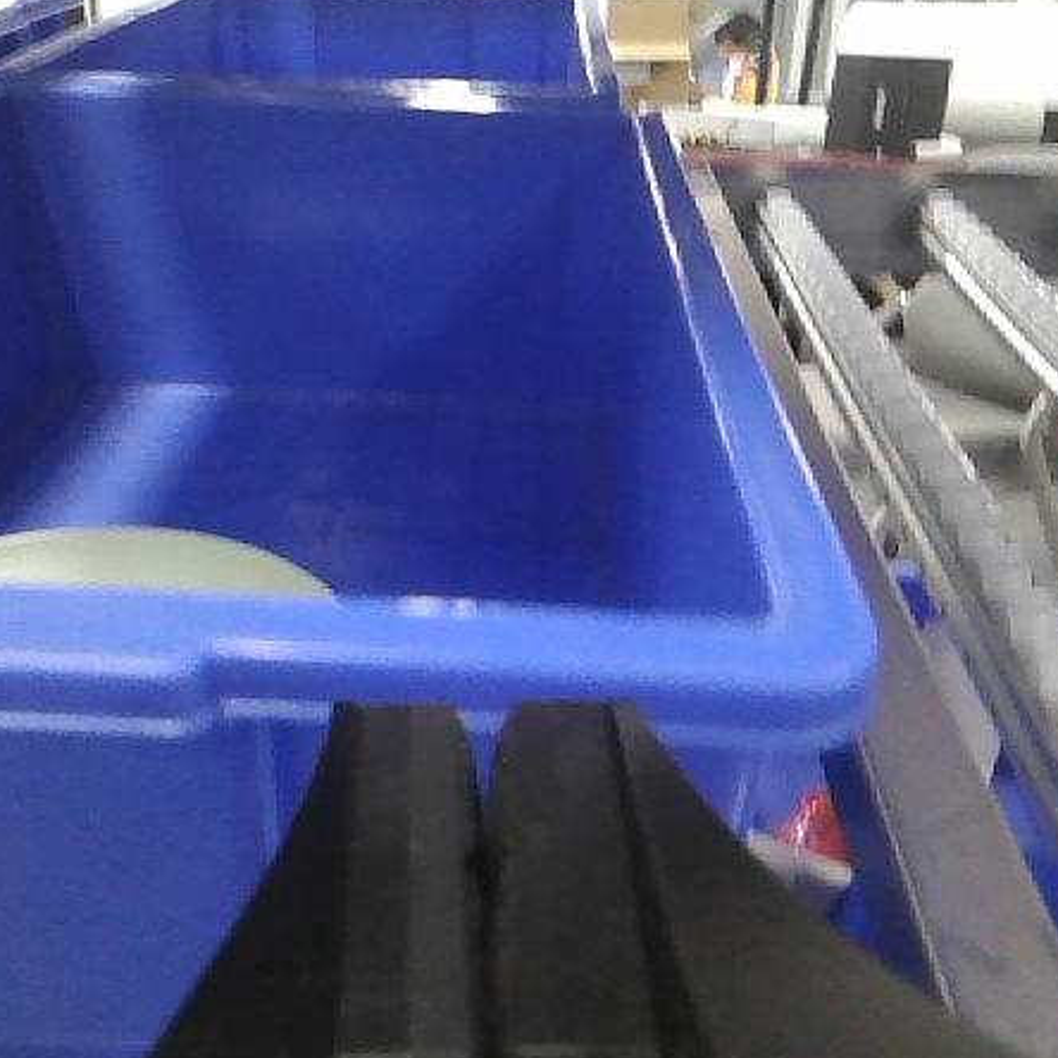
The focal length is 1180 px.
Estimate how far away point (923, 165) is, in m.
1.04
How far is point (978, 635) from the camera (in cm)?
52.3
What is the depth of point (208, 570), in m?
0.46
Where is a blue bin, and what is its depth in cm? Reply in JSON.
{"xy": [508, 44], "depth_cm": 100.3}
